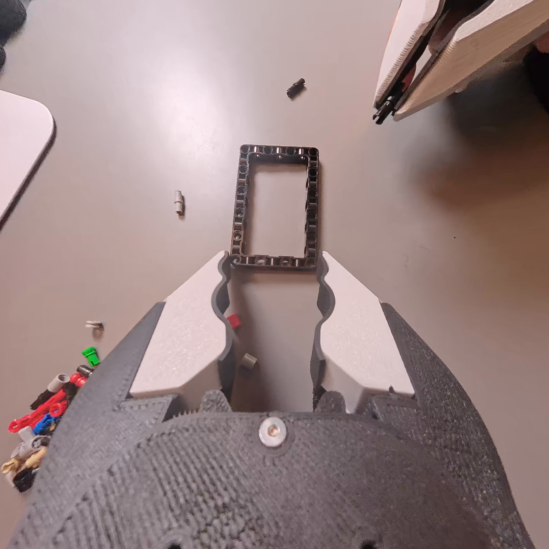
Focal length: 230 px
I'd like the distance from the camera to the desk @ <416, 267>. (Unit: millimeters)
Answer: 150 millimeters
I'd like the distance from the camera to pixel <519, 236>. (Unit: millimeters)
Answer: 150 millimeters
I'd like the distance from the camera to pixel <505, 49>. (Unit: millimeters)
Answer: 83 millimeters
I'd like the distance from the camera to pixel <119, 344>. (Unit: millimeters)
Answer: 74 millimeters
